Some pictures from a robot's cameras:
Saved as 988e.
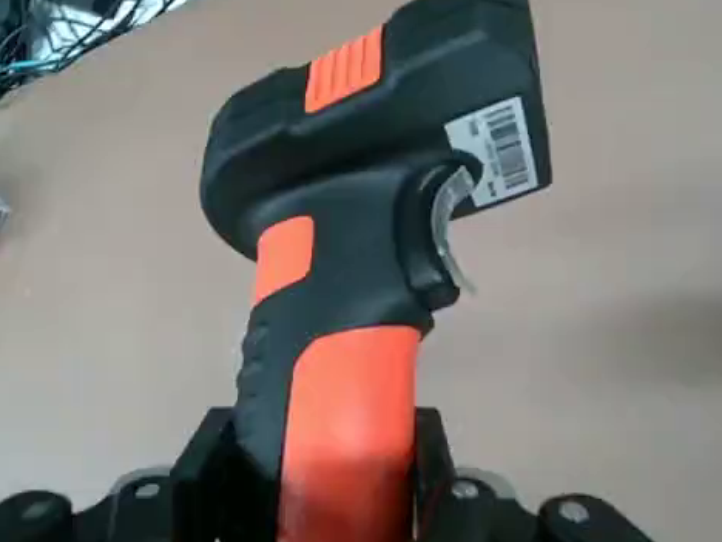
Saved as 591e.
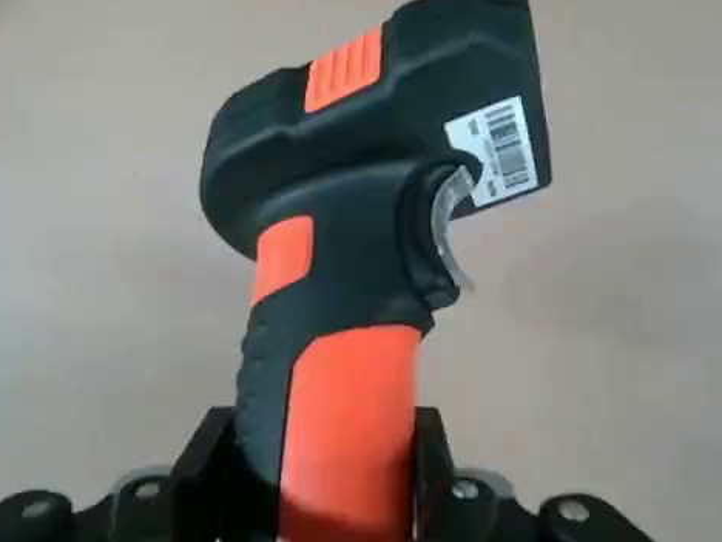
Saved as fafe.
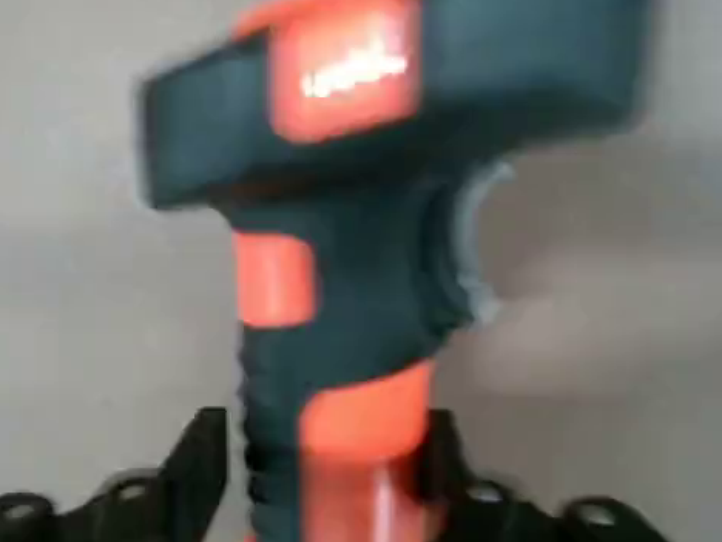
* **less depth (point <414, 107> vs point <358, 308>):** point <414, 107>
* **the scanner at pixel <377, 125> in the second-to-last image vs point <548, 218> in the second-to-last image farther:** point <548, 218> in the second-to-last image
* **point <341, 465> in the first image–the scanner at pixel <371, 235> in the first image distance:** 5.0 cm
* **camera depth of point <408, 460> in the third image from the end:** 12.5 cm
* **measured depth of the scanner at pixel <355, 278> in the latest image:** 12.9 cm
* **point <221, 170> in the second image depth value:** 14.7 cm
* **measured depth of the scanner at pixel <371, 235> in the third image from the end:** 13.6 cm
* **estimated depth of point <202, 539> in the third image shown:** 12.9 cm
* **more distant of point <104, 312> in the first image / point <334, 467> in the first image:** point <104, 312> in the first image
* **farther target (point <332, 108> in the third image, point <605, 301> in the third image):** point <605, 301> in the third image
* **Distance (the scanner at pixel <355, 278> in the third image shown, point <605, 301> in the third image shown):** 7.5 cm
